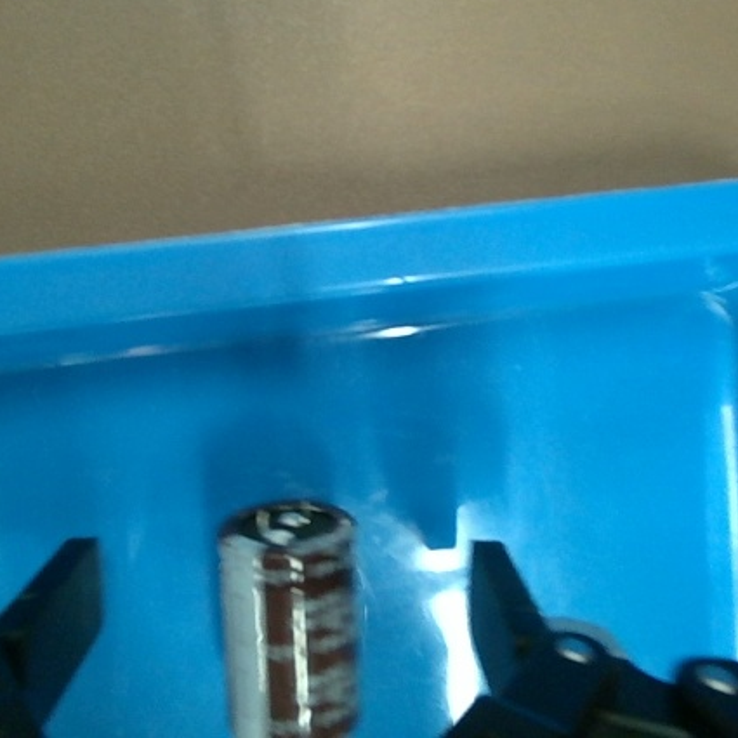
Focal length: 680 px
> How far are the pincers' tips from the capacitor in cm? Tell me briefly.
Straight-line range from the fingertips to the capacitor: 3.7 centimeters.
